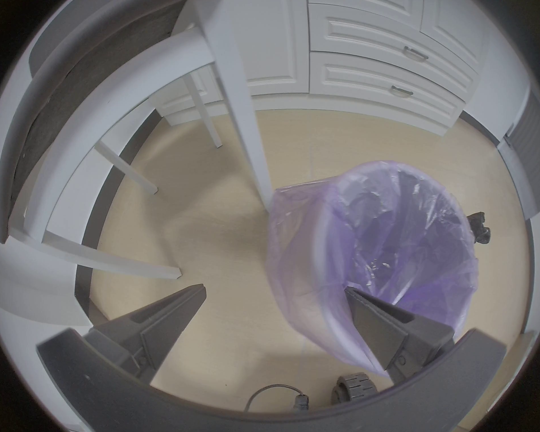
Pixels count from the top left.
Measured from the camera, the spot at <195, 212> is 44 cm away.
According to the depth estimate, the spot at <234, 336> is 29 cm from the camera.
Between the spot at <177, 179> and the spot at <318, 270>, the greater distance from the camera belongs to the spot at <177, 179>.
